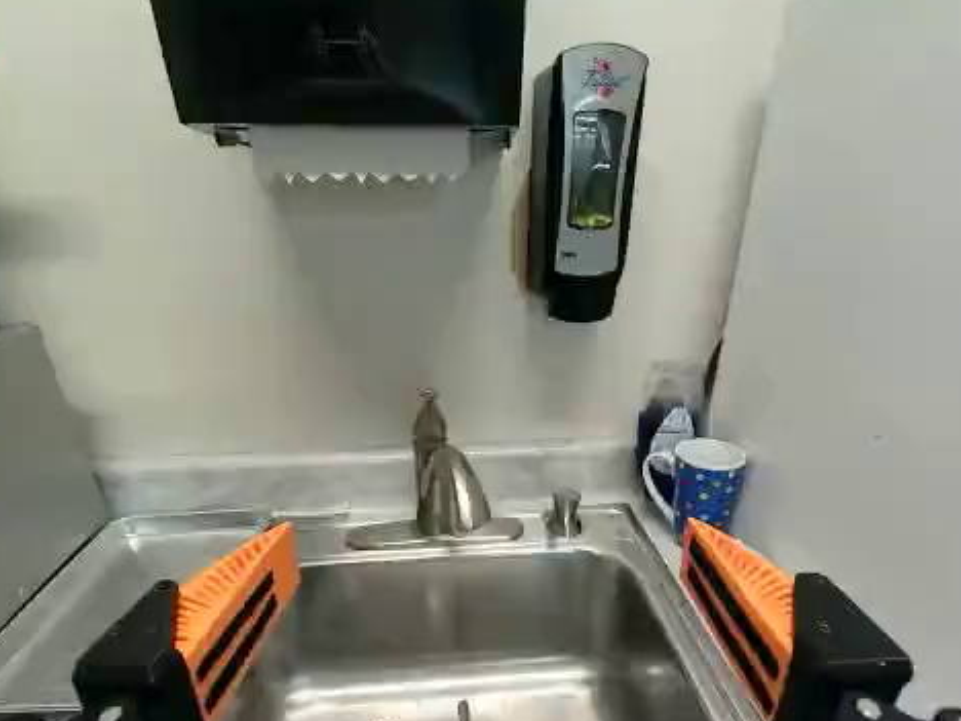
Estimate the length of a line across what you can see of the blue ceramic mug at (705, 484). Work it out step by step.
Physical size ≈ 13.2 cm
Endpoints: (649, 496), (743, 477)
Size in the image = sqrt((743 - 649)^2 + (496 - 477)^2) = 96 px
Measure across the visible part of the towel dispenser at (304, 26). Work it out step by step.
Physical size ≈ 28.9 cm
Endpoints: (157, 26), (522, 26)
Size in the image = 522 - 157 = 365 px
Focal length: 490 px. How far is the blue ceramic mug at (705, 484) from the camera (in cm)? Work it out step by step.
Depth = focal length * physical size / size in the image = 490 * 13.2 / 96 = 67.4 cm
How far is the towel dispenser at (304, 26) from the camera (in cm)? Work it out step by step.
Depth = focal length * physical size / size in the image = 490 * 28.9 / 365 = 38.8 cm
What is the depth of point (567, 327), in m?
0.732
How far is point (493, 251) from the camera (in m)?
0.679
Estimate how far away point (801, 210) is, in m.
0.532
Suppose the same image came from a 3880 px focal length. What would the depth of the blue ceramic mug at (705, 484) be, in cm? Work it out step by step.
Depth = focal length * physical size / size in the image = 3880 * 13.2 / 96 = 533.5 cm
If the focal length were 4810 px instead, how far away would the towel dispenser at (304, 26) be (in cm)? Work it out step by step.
Depth = focal length * physical size / size in the image = 4810 * 28.9 / 365 = 380.8 cm
